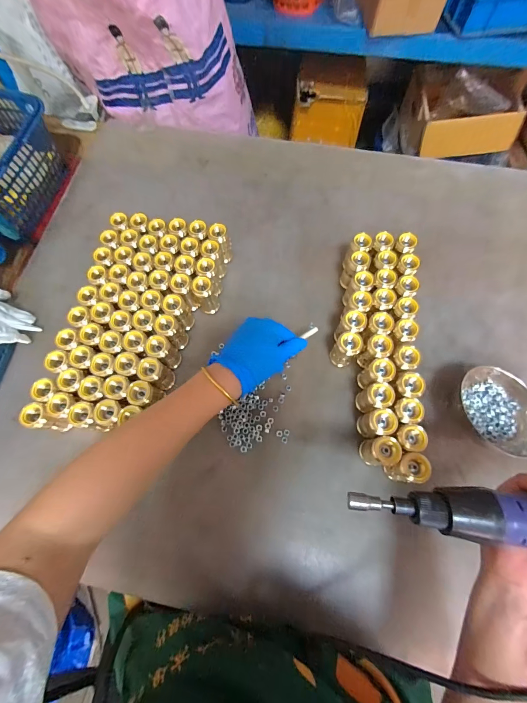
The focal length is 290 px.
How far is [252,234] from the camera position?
19.17 inches

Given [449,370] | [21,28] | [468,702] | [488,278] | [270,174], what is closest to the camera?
[468,702]

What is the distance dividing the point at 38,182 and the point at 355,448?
0.661 m

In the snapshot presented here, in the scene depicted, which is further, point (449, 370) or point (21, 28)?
point (21, 28)

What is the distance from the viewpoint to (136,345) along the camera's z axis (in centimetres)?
39.3

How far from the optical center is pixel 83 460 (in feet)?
0.853

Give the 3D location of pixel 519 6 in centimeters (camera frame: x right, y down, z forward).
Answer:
(61.7, -83.1, 69.4)

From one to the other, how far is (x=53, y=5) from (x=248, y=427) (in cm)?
78.7

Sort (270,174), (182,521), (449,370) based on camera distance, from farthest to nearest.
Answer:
(270,174), (449,370), (182,521)

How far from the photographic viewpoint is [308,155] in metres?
0.554

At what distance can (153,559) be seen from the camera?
0.344 m

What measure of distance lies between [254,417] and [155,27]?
0.626 meters

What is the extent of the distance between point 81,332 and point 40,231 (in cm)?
26.8

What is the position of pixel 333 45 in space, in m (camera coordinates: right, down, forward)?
(0.201, -0.881, 0.829)

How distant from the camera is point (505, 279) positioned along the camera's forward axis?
453 mm

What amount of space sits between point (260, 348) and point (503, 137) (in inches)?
46.50

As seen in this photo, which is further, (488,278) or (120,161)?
(120,161)

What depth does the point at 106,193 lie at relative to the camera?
527mm

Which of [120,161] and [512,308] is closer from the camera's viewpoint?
[512,308]

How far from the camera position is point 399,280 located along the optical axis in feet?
1.314

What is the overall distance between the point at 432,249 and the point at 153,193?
1.646 feet

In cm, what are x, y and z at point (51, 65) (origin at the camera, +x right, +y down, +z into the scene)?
(-50.6, -68.5, 68.9)

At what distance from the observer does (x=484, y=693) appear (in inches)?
8.11
